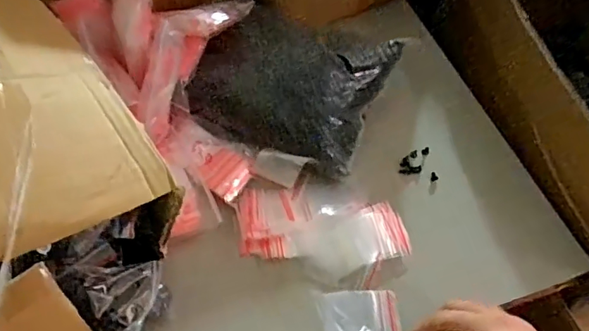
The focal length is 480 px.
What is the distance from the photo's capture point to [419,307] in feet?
1.286

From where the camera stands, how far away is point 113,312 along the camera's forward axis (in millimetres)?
339

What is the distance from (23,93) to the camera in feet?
1.023

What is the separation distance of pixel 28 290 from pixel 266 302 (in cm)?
19.5

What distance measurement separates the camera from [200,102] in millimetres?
458

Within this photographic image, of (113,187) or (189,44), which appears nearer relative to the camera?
(113,187)

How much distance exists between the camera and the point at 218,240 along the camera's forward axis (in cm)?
42.2

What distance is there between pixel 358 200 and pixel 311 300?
99mm

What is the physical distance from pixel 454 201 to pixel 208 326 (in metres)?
0.245

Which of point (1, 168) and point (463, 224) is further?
point (463, 224)

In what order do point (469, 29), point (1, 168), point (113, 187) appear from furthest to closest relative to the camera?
point (469, 29) > point (113, 187) > point (1, 168)

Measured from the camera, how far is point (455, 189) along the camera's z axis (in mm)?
450

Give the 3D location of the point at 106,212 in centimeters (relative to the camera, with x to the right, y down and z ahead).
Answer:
(-12.1, 3.0, 29.8)

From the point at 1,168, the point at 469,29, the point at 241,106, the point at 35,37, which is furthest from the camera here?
the point at 469,29

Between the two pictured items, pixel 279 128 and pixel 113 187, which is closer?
pixel 113 187

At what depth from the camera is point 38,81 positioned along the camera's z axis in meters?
0.323

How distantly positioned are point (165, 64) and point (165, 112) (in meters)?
0.042

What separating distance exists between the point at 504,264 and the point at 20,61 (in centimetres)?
41.2

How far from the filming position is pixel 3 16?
34.5 cm

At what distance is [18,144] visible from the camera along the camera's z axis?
290mm

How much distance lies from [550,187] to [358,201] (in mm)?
192

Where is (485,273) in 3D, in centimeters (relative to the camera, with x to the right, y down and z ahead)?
(15.9, 9.0, 41.0)

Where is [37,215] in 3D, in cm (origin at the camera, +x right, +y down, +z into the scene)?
(-15.4, 3.0, 27.5)
